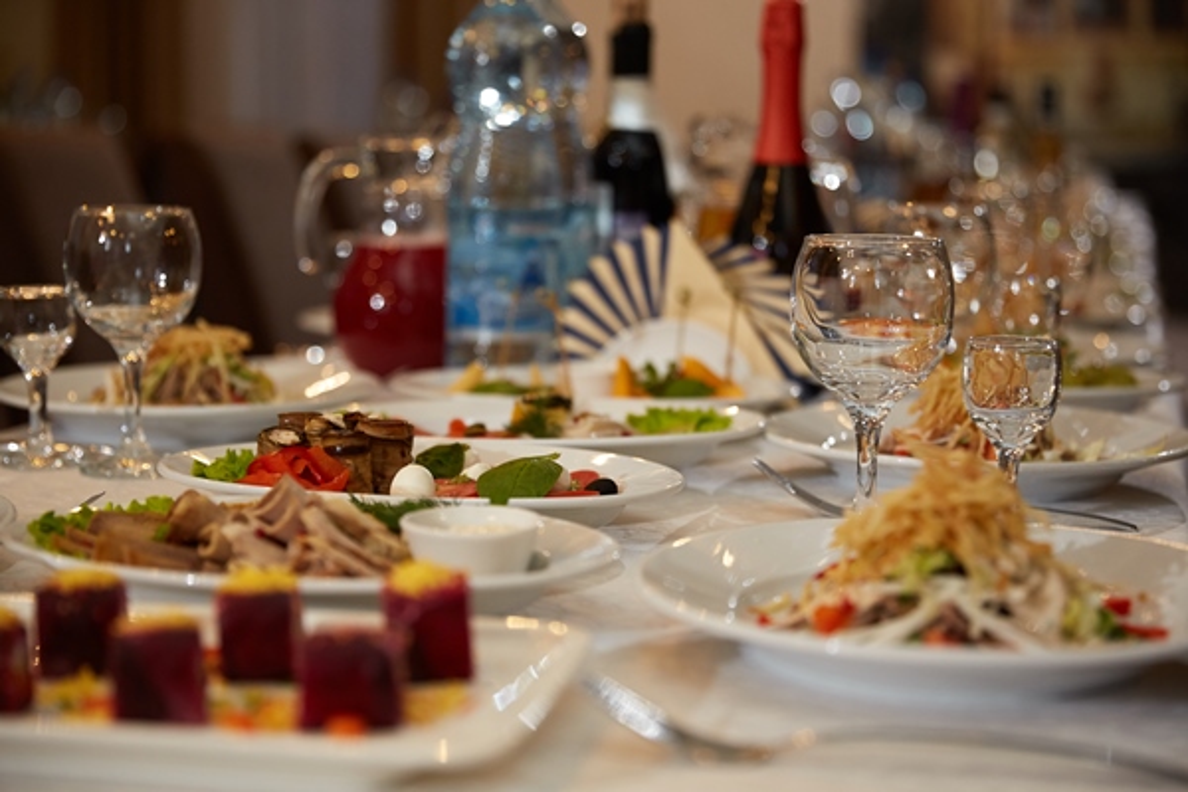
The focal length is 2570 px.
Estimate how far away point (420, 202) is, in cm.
204.9
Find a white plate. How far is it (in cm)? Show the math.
Pixel: (495, 454)
Opposite edges: (159, 466), (682, 482)
Size in the image = √((682 - 159)² + (482 - 466)²) = 523 px
Physical size ≈ 27.9 cm
Depth = focal length × physical size / size in the image = 2570 × 27.9 / 523 = 137.1 cm
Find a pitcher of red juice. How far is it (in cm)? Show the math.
Pixel: (381, 248)
Opposite edges: (365, 139), (396, 371)
Size in the image = √((396 - 365)² + (371 - 139)²) = 234 px
Physical size ≈ 18.6 cm
Depth = focal length × physical size / size in the image = 2570 × 18.6 / 234 = 204.3 cm
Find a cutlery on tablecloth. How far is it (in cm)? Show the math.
Pixel: (1042, 509)
Opposite edges: (753, 462), (1137, 529)
Size in the image = √((1137 - 753)² + (529 - 462)²) = 390 px
Physical size ≈ 20.9 cm
Depth = focal length × physical size / size in the image = 2570 × 20.9 / 390 = 137.7 cm
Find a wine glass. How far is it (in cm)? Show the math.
Pixel: (131, 299)
Opposite edges: (127, 476), (135, 204)
Size in the image = √((135 - 127)² + (476 - 204)²) = 272 px
Physical size ≈ 16.0 cm
Depth = focal length × physical size / size in the image = 2570 × 16.0 / 272 = 151.2 cm
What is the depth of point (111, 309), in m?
1.510
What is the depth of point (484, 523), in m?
1.155
